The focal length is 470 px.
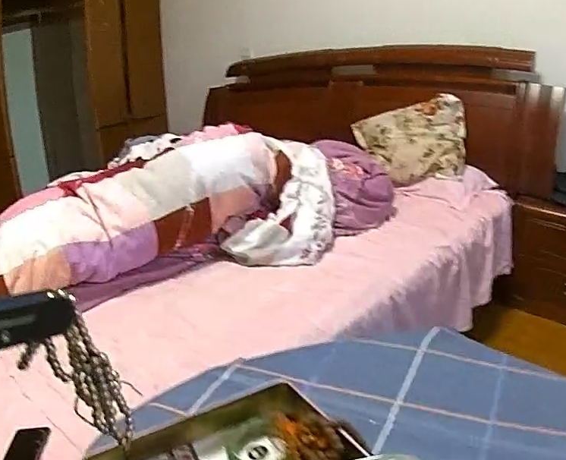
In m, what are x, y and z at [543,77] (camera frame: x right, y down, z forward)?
(1.084, -0.746, 1.754)

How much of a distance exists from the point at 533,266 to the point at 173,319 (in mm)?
1380

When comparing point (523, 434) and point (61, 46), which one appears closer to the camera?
point (523, 434)

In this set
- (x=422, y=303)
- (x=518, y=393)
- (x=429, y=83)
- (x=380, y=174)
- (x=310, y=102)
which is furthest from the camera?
(x=310, y=102)

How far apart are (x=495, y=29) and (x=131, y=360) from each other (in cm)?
197.1

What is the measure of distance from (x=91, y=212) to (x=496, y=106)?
5.084 feet

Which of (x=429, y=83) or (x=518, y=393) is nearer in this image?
(x=518, y=393)

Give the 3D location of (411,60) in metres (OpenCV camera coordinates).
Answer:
(0.554, -0.816, 2.013)

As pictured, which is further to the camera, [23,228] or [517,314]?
[517,314]

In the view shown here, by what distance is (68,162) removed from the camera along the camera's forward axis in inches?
127.42

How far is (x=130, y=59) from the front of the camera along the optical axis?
3.100 m

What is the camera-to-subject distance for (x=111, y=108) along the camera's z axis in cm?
302.7

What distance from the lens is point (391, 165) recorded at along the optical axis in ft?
5.870

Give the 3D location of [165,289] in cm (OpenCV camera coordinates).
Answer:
(-28.0, 13.1, 107.8)

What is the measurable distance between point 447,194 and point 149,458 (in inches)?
59.30

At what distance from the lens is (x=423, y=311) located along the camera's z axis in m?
1.141

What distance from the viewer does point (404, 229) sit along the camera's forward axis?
1384mm

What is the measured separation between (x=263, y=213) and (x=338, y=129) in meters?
1.118

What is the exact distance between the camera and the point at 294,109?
2.426 metres

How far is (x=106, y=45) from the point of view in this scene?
2.899 m

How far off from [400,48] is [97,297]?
5.654 ft

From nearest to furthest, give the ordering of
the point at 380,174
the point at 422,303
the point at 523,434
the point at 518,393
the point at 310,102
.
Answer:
the point at 523,434
the point at 518,393
the point at 422,303
the point at 380,174
the point at 310,102

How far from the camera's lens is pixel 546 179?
1646mm
